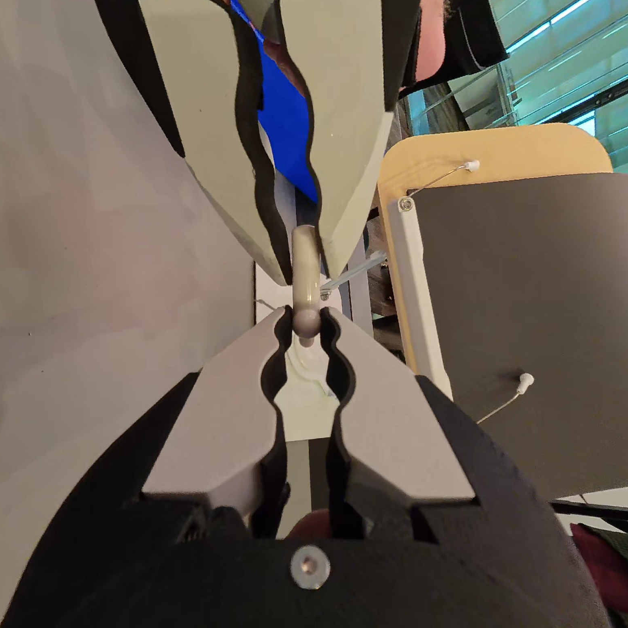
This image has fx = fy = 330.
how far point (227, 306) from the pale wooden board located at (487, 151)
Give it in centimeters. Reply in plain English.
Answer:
Straight line: 29.5 cm.
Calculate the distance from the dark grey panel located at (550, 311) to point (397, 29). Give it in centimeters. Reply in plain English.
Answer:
Best guess: 29.5 cm.
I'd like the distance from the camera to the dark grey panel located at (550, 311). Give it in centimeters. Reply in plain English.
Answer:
The depth is 30.4 cm.
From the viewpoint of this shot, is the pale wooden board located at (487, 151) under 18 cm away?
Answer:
no
